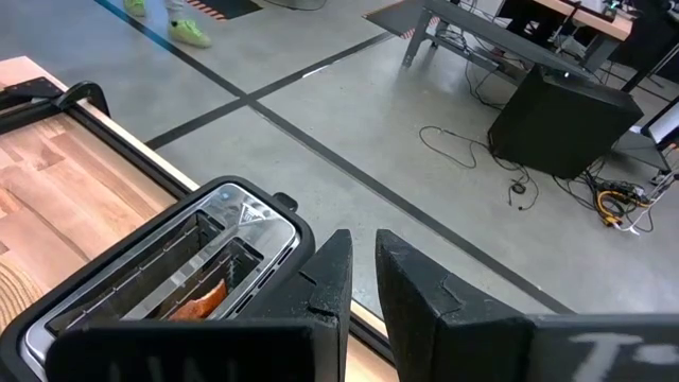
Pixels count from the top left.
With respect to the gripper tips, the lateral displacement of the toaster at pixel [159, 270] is 165 millimetres to the left.
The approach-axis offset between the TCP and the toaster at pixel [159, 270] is 160 millimetres.
